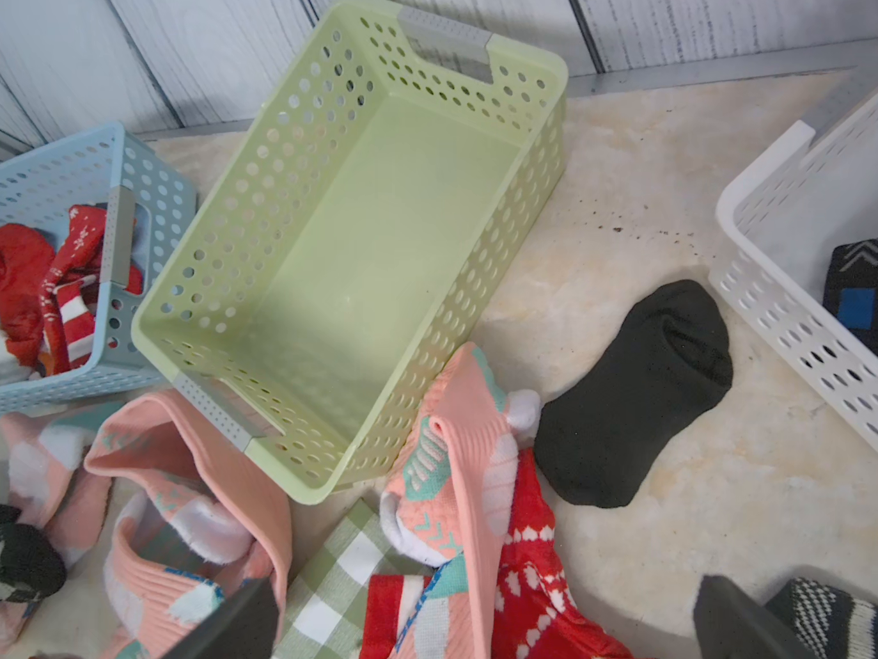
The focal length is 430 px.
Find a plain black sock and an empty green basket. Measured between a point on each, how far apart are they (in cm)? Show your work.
Plain black sock: pixel (634, 399), depth ~ 27.7 cm
Empty green basket: pixel (350, 231), depth ~ 37.2 cm
Gap across the image ~ 24.7 cm
Depth gap = 37.2 - 27.7 = 9.5 cm
Distance = sqrt(gap across the image**2 + depth gap**2) = sqrt(24.7**2 + 9.5**2) = 26.5 cm
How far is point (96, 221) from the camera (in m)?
0.416
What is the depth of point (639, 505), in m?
0.274
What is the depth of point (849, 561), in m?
0.239
